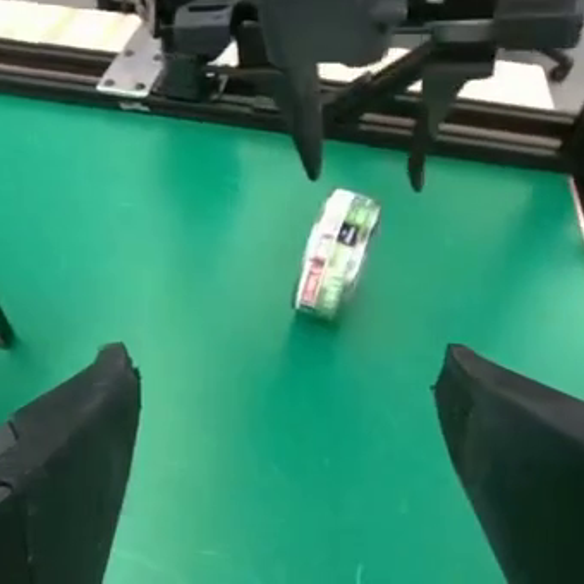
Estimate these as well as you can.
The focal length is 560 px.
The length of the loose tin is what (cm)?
8.2 centimetres.
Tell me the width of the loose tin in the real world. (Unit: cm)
3.6 centimetres.
